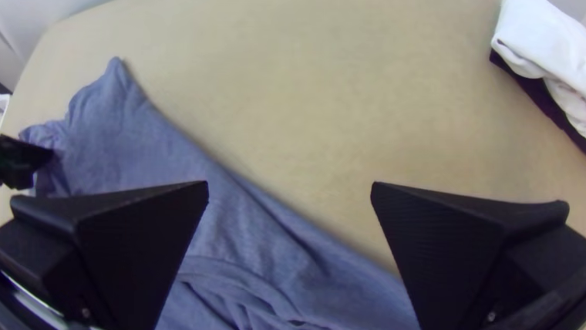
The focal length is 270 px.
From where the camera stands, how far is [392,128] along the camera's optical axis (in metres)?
0.236

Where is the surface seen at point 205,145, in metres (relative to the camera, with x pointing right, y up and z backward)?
(-0.087, 0.018, -0.252)

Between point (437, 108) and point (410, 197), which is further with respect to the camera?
point (437, 108)

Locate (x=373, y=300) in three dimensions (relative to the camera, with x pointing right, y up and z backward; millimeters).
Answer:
(64, -113, -189)

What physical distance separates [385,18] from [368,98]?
0.124m

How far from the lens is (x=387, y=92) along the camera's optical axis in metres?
0.247

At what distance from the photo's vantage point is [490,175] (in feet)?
0.685

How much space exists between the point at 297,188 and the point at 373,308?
4.87 inches

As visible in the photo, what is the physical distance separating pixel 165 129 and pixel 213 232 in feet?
0.385

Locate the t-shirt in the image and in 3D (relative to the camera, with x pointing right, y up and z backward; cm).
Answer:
(183,164), at (-10.2, -0.2, -23.5)

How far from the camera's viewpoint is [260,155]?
0.799 ft

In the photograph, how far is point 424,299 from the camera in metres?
0.071

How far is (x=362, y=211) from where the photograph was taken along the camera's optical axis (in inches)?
8.59

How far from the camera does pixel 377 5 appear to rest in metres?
0.284

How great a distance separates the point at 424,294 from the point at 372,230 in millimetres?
144

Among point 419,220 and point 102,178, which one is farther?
point 102,178

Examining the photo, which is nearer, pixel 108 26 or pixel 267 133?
pixel 267 133

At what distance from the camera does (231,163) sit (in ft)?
0.800
